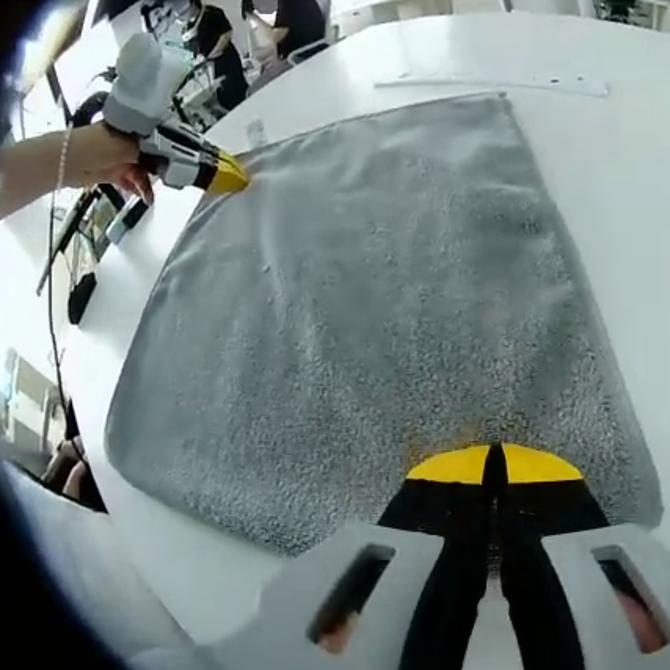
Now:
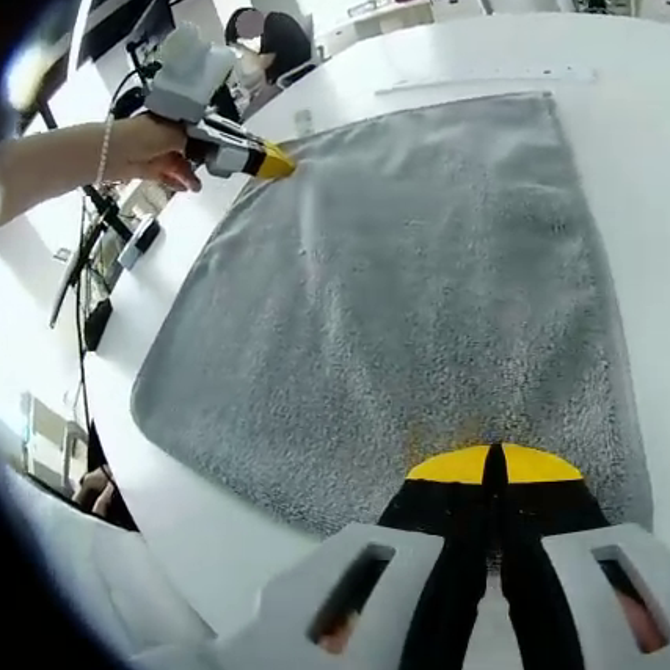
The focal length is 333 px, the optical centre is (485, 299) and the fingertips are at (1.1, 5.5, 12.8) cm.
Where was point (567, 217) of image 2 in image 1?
[536, 215]
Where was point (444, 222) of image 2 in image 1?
[413, 227]
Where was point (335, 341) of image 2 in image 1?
[313, 359]
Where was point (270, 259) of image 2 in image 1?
[233, 278]
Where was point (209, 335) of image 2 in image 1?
[178, 363]
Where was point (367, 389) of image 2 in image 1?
[355, 406]
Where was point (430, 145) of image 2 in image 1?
[389, 150]
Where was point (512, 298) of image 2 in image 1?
[491, 299]
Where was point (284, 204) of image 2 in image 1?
[242, 220]
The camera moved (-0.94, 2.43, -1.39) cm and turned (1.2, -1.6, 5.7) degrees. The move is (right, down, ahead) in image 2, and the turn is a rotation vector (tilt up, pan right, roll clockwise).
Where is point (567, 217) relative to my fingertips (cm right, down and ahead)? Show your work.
Match in image 1: (536, 215)
Lens distortion: too large to triangulate
Depth by eye ≈ 18.2 cm
Right of the camera ≈ 4.7 cm
Down from the camera ≈ -4.7 cm
Offset = (right, down, depth) - fingertips = (4.7, -4.7, 18.2) - (1.1, 5.5, 12.8) = (3.6, -10.2, 5.4) cm
Would the fingertips close on that exact spot? no
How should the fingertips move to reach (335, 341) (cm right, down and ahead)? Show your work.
Match in image 1: (313, 359)
Lens distortion: too large to triangulate
Depth by eye ≈ 16.0 cm
Right of the camera ≈ -7.9 cm
Down from the camera ≈ 2.2 cm
Offset = (right, down, depth) - fingertips = (-7.9, 2.2, 16.0) - (1.1, 5.5, 12.8) = (-9.0, -3.3, 3.2) cm
Would the fingertips close on that exact spot? no
